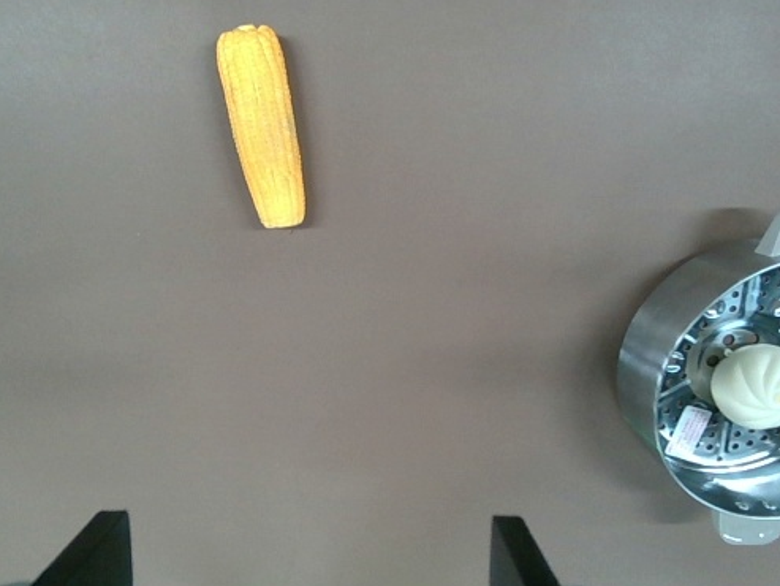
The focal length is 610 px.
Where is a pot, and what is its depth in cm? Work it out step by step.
Location: (761, 450)
Opposite edges: (738, 243), (738, 542)
Size in the image = 542 - 243 = 299 px
Physical size: about 27.5 cm
Depth = focal length * physical size / size in the image = 610 * 27.5 / 299 = 56.1 cm
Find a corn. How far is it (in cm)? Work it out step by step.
Location: (249, 51)
Opposite edges: (243, 25), (284, 227)
Size in the image = sqrt((284 - 243)^2 + (227 - 25)^2) = 206 px
Physical size: about 15.4 cm
Depth = focal length * physical size / size in the image = 610 * 15.4 / 206 = 45.6 cm
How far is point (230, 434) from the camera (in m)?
0.593
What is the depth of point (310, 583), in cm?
64.7
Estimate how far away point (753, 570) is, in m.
0.653
